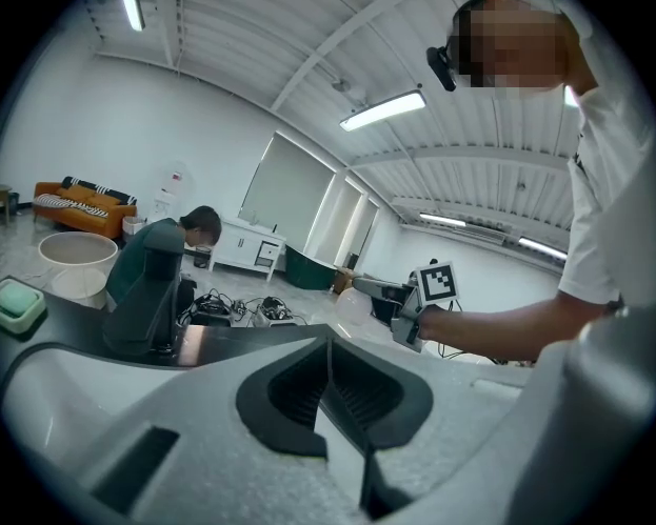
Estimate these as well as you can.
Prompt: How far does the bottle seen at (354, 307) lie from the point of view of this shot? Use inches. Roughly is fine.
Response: approximately 13 inches

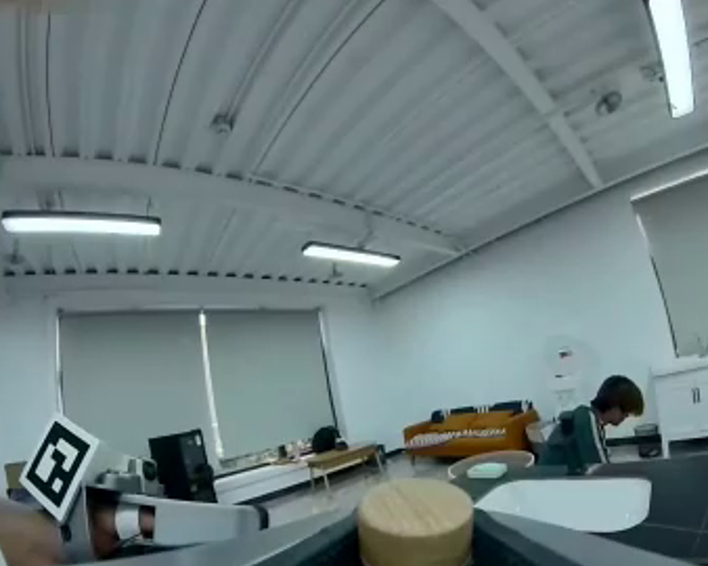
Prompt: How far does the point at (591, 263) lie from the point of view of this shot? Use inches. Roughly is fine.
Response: approximately 114 inches

